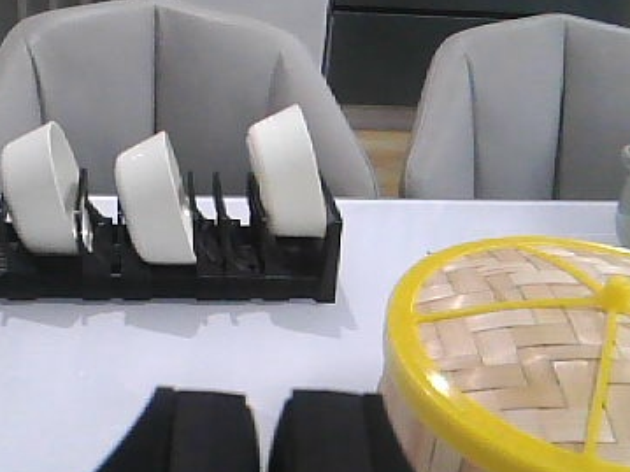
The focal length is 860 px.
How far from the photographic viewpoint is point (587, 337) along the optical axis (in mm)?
429

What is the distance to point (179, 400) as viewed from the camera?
0.11 meters

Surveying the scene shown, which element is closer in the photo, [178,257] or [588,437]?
[588,437]

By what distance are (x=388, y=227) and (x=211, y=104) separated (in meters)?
0.28

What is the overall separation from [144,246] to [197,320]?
0.07 m

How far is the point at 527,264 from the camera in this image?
0.49 m

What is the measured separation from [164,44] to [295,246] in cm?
41.1

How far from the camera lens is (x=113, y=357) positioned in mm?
643

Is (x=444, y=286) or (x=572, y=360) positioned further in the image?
(x=444, y=286)

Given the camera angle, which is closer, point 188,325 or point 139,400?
point 139,400

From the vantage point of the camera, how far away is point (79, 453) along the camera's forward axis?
21.33 inches

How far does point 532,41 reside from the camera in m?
1.16

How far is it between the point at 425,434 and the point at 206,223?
1.427 ft

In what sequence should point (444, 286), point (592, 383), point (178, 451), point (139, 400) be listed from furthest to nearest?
1. point (139, 400)
2. point (444, 286)
3. point (592, 383)
4. point (178, 451)

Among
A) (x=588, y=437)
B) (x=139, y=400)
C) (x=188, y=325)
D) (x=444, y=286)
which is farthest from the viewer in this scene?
(x=188, y=325)

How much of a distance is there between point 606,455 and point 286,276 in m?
0.40

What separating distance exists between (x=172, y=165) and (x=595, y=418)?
435 millimetres

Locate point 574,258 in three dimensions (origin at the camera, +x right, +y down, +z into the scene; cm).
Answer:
(15.1, 1.3, 51.1)

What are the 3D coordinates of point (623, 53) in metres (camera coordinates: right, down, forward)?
(0.402, -0.238, 1.165)

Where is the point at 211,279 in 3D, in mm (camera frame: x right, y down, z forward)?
(-88, 37, 725)

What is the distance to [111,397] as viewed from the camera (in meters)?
0.60

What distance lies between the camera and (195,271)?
731mm

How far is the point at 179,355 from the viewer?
0.66 m
